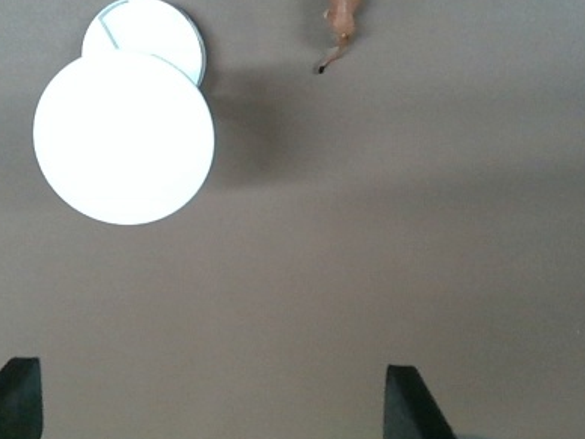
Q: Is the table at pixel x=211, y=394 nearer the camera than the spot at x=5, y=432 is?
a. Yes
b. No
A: b
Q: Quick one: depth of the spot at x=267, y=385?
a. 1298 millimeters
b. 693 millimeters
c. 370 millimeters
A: b
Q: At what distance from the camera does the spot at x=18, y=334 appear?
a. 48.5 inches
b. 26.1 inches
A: b
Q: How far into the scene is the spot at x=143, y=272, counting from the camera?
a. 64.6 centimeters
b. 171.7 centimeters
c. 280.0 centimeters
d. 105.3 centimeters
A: a
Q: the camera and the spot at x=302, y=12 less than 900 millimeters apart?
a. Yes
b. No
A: a
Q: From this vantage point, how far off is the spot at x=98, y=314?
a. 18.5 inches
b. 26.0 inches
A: b
